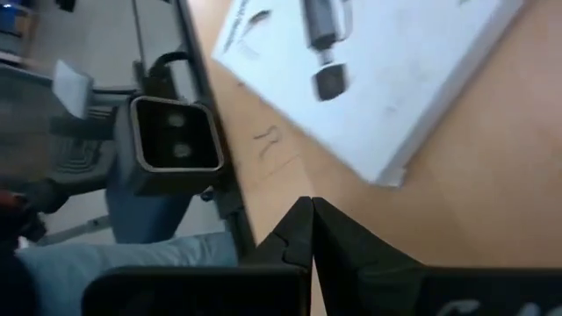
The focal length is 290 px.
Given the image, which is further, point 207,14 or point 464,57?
point 207,14

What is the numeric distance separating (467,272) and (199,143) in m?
0.14

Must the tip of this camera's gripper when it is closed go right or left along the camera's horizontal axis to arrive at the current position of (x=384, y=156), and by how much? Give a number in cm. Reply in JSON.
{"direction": "right", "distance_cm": 2.1}

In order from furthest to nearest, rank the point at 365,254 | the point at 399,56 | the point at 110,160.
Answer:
1. the point at 110,160
2. the point at 399,56
3. the point at 365,254

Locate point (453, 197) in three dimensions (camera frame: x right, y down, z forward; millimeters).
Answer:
(53, 11, 88)

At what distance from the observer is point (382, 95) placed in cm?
8.9

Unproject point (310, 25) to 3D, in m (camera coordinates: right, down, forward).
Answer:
(0.011, -0.052, 0.109)

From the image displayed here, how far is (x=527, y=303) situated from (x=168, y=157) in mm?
138

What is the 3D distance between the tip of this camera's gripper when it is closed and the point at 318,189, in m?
0.01

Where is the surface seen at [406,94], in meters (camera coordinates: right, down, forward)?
(0.037, -0.020, 0.084)

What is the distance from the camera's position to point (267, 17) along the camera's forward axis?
126 millimetres

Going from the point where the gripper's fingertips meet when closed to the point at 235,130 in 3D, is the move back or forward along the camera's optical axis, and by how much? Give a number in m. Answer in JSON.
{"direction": "forward", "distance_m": 0.053}

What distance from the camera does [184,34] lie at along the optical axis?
20.9 cm

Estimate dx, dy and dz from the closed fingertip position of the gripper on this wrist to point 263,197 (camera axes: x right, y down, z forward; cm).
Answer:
(-2.0, 0.0, 3.5)

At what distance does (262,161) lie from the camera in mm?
146

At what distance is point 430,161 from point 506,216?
25 millimetres

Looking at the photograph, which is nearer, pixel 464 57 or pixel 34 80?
pixel 464 57

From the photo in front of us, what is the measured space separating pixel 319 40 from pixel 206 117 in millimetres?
84

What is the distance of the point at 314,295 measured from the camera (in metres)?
0.12

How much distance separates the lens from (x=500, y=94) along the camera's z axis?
0.267 ft

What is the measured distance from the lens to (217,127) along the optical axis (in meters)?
0.17

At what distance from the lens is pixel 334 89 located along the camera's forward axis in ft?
0.33

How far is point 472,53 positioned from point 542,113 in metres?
0.02

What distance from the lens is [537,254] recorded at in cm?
7.4

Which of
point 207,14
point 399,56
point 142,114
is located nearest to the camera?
point 399,56

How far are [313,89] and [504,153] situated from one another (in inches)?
2.47

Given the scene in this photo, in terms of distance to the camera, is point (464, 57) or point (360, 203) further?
point (360, 203)
